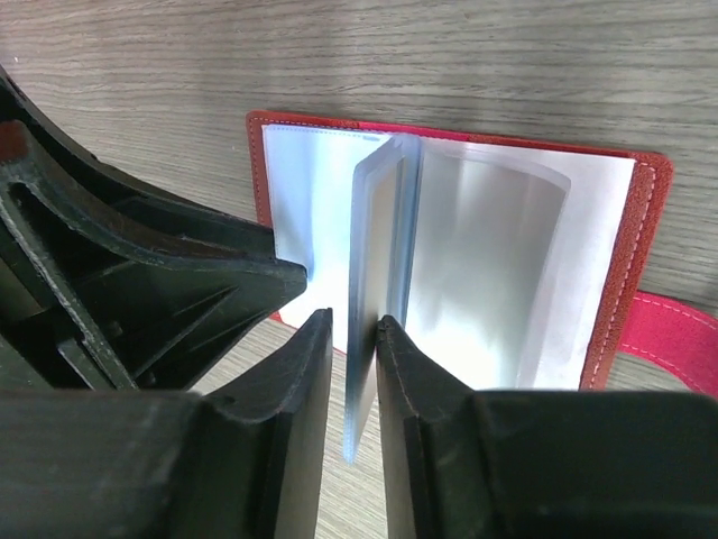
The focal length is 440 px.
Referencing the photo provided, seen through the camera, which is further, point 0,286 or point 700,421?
point 0,286

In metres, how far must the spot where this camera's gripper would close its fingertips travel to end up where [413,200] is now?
0.048

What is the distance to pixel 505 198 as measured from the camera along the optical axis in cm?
14.0

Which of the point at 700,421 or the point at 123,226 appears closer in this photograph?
the point at 700,421

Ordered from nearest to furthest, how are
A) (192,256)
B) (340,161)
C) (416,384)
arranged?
(416,384), (192,256), (340,161)

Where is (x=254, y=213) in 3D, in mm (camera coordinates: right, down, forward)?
(-53, -27, 217)

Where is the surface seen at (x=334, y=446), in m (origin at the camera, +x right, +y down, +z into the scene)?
(-0.014, 0.097, 0.240)

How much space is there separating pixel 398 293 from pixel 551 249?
2.23 inches

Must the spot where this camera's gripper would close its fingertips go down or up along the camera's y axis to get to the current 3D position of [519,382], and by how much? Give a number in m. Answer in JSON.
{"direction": "down", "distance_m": 0.023}

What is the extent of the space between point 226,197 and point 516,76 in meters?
0.150

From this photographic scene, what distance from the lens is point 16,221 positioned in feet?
0.302

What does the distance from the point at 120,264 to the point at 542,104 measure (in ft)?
0.438

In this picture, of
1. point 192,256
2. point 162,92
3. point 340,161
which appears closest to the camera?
point 192,256

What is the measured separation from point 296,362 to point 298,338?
1.7 centimetres

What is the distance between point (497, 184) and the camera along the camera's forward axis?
141 mm

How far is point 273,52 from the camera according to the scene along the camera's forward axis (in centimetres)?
18.0

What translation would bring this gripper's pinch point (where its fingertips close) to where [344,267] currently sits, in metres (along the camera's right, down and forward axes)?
(-0.004, -0.018, 0.034)

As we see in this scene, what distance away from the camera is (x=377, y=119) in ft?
0.538

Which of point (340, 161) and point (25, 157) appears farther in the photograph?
point (340, 161)

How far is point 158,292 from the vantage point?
0.469 ft

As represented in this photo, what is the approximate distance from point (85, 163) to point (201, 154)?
9.2 centimetres

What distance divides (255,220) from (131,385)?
0.102 m

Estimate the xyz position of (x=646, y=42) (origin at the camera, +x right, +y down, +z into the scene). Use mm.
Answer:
(75, -59, 113)

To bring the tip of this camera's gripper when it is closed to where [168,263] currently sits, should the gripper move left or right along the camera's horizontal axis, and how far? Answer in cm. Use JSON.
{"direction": "left", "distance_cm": 5.4}

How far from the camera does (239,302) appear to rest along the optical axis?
0.556ft

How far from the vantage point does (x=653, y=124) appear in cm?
11.8

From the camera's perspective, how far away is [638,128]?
120mm
